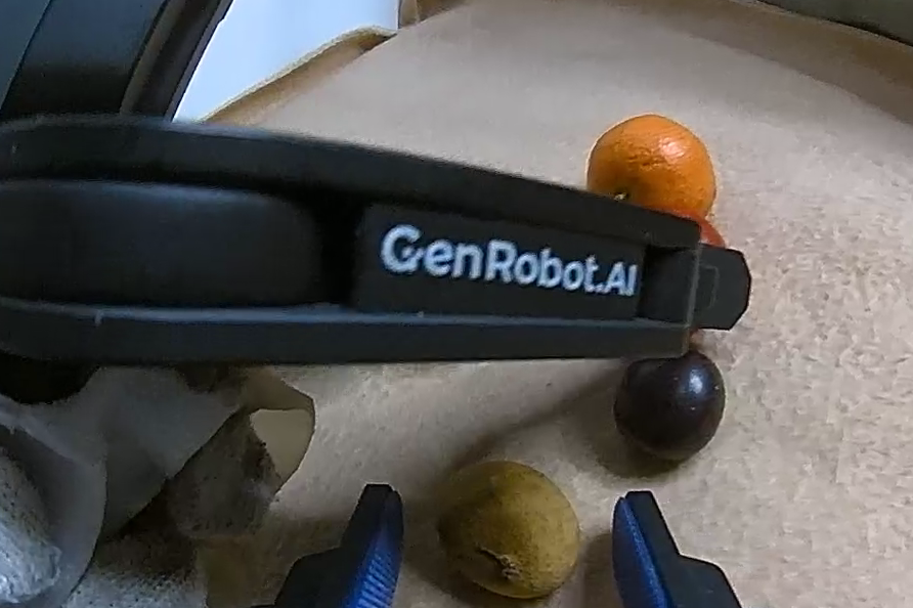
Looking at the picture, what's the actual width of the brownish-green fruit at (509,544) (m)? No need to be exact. roughly 0.03 metres
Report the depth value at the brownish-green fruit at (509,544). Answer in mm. roughly 112 millimetres
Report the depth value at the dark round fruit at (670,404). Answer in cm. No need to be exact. roughly 13 centimetres
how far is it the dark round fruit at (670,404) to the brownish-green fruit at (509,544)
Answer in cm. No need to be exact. roughly 4 centimetres
